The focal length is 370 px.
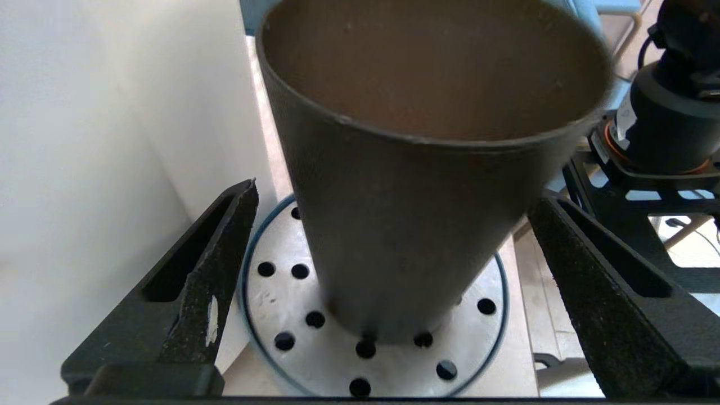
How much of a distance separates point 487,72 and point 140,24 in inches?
3.58

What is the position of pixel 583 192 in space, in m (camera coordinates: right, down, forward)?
(0.213, -0.013, 0.350)

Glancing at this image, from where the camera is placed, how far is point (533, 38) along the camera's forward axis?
0.306 feet

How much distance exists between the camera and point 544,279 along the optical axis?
43.19 inches

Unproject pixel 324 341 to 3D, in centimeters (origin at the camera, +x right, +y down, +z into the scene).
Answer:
(-1.5, 5.5, 14.8)

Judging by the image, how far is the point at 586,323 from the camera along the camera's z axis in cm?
8.8

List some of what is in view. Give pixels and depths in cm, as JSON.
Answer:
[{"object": "round perforated drip tray", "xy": [270, 303], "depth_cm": 15.6}, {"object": "cup", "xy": [416, 225], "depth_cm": 7.8}]

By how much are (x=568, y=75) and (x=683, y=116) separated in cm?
30.0

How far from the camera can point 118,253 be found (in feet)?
0.306

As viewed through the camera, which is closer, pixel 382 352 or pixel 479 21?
pixel 479 21

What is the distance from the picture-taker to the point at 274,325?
0.150 m

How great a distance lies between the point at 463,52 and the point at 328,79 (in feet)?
0.134

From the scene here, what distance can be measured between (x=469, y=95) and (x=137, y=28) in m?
0.090

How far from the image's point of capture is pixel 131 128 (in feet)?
0.287

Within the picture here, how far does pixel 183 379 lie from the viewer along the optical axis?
0.061 metres

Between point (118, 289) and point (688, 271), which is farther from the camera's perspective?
point (688, 271)

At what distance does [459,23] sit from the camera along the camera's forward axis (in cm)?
10.5

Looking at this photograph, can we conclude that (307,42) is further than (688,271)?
No
